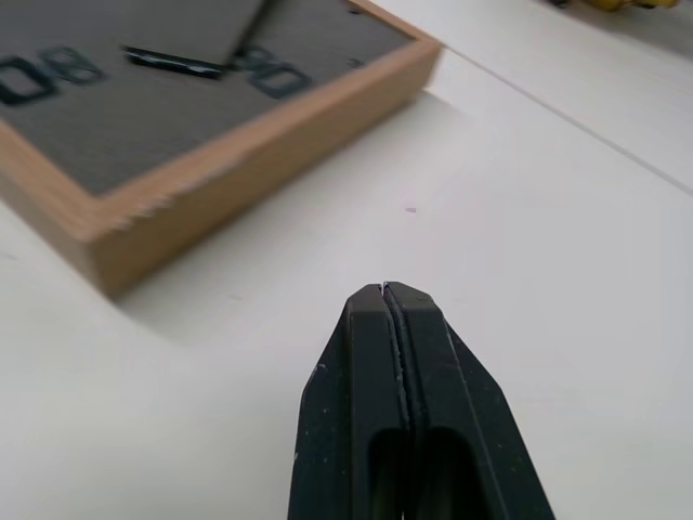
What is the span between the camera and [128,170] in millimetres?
118

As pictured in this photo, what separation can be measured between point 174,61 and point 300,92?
0.153 feet

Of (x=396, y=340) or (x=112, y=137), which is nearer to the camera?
(x=396, y=340)

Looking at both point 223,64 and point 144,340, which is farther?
point 223,64

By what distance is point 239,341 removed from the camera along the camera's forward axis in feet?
0.382

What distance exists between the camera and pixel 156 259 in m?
0.125

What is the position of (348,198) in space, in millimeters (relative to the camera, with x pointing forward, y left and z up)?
(159, -2, 23)

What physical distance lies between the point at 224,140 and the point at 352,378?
96mm

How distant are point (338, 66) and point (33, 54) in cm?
10.8

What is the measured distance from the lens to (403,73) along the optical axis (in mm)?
186

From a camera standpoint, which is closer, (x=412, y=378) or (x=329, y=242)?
(x=412, y=378)

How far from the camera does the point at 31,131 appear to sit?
120 millimetres

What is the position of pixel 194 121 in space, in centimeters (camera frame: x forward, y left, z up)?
(13.4, 4.8, 4.4)

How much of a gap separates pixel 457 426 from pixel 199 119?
120 millimetres

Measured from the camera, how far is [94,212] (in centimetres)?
10.7

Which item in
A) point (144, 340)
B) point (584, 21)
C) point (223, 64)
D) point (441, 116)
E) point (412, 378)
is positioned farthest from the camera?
point (584, 21)

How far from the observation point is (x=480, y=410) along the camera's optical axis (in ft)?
0.200

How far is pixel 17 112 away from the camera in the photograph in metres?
0.123

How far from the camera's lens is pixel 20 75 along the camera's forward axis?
5.24 inches

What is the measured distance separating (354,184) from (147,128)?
74 millimetres

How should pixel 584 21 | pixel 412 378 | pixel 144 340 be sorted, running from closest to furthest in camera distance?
pixel 412 378, pixel 144 340, pixel 584 21

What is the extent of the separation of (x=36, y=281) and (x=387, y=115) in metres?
0.156

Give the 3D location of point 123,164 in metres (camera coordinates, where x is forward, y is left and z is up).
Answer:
(0.118, 0.062, 0.027)
